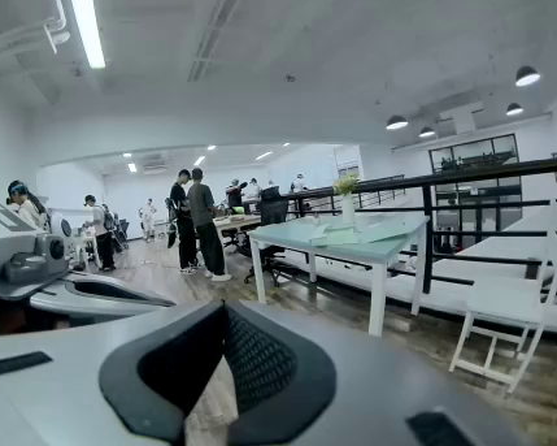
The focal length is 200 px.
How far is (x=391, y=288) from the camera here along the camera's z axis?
5.858 ft

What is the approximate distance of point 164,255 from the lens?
3.952 m

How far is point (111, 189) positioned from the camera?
4.252 meters

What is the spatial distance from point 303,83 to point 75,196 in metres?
5.885

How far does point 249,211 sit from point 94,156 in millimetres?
2975

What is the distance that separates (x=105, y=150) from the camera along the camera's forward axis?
2212mm

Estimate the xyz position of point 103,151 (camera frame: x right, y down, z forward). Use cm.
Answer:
(-273.6, -112.0, 219.1)

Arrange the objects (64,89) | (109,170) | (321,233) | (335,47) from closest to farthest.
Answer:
(321,233), (64,89), (335,47), (109,170)

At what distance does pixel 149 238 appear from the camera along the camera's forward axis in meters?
4.664

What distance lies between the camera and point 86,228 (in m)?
3.101

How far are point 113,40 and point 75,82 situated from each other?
3.656ft

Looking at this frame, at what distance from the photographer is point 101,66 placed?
1.226 m

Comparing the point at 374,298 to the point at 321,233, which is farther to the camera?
the point at 321,233

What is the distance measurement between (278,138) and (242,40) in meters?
1.986

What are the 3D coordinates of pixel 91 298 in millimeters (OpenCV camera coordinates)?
(-122, 57, 92)

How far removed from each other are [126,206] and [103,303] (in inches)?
241.09

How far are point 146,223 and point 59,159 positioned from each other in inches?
116.03

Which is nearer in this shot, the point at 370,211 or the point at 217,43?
the point at 370,211

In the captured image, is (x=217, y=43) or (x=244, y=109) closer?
(x=217, y=43)

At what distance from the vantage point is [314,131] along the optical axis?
4309 millimetres

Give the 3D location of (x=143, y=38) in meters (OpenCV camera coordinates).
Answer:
(-1.622, -2.440, 1.510)

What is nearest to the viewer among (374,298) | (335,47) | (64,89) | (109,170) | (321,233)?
(374,298)

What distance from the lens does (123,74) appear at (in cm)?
197.9
